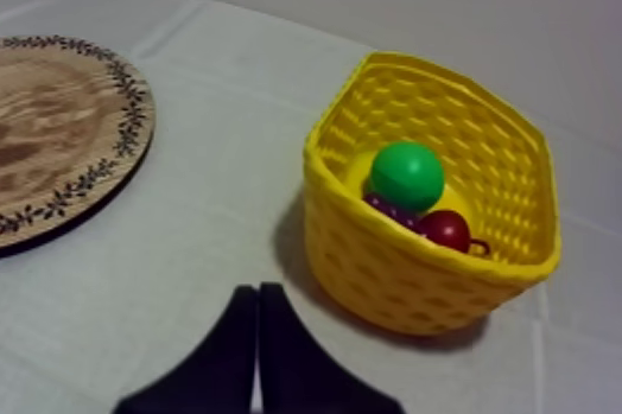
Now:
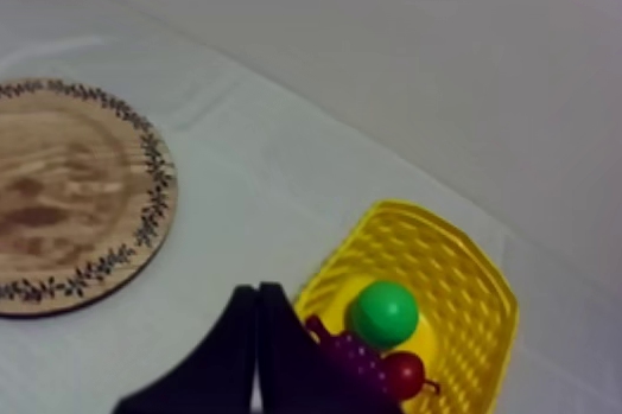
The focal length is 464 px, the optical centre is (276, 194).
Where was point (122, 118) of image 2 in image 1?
[84, 54]
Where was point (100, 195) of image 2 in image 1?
[71, 122]
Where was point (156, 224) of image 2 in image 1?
[135, 134]
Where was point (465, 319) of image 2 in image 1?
[493, 173]
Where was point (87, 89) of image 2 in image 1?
[44, 38]
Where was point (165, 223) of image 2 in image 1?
[145, 132]
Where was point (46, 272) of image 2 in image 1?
[22, 202]
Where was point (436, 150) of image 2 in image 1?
[413, 36]
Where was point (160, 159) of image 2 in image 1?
[130, 79]
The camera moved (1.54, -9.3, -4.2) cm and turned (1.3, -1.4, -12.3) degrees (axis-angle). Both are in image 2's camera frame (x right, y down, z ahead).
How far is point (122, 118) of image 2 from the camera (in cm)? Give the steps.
Same point in image 1: (84, 54)
Lens distortion: too large to triangulate
Estimated depth: about 50.1 cm
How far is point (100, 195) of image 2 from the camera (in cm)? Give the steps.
Same point in image 1: (71, 122)
Lens distortion: too large to triangulate
Estimated depth: about 43.1 cm
